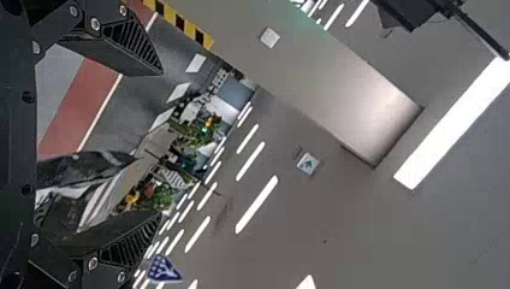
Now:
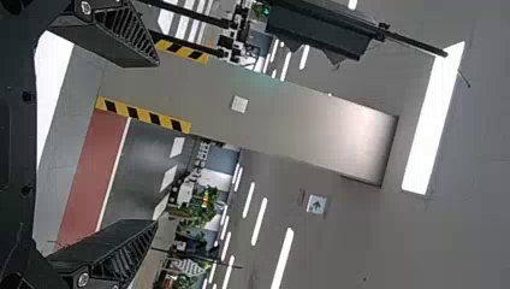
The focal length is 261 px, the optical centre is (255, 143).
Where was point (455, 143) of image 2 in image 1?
[466, 153]
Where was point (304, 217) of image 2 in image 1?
[293, 171]
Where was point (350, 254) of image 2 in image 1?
[321, 217]
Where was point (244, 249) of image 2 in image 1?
[228, 181]
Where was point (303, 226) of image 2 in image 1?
[288, 179]
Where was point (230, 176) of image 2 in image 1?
[238, 111]
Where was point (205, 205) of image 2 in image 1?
[205, 129]
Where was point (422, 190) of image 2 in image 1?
[412, 185]
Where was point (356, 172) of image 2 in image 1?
[357, 147]
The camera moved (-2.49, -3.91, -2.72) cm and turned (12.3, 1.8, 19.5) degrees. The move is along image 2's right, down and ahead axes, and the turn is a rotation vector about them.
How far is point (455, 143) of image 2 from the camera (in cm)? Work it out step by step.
Match in image 1: (466, 153)
Lens distortion: small
Without the rotation = (466, 153) rotated by (-12.3, -1.8, -19.5) degrees = (454, 139)
Disparity in y = 139 - 143 = -4 px, too small to triangulate
Estimated depth ≈ 182.9 cm
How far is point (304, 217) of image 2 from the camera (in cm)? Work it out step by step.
Match in image 1: (293, 171)
Lens distortion: small
Without the rotation = (293, 171) rotated by (-12.3, -1.8, -19.5) degrees = (303, 215)
Disparity in y = 215 - 217 = -2 px, too small to triangulate
Estimated depth ≈ 394.0 cm
